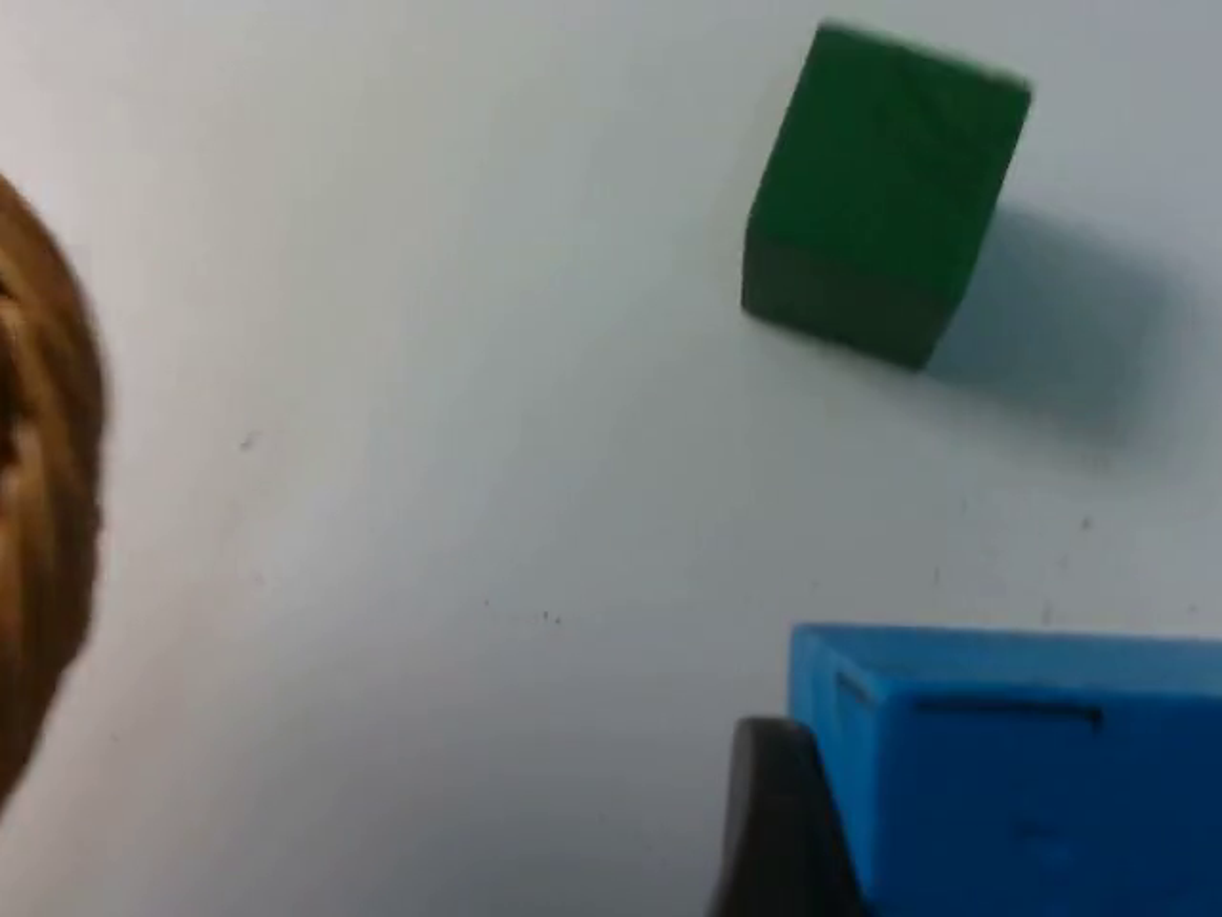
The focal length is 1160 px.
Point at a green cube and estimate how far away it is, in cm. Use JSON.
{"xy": [883, 188], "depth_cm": 24.7}
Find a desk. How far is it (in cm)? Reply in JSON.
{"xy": [442, 344], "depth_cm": 30.5}
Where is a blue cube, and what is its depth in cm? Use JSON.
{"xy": [1022, 774], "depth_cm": 9.1}
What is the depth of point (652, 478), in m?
0.295
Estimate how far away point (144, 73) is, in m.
0.322
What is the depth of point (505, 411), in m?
0.301
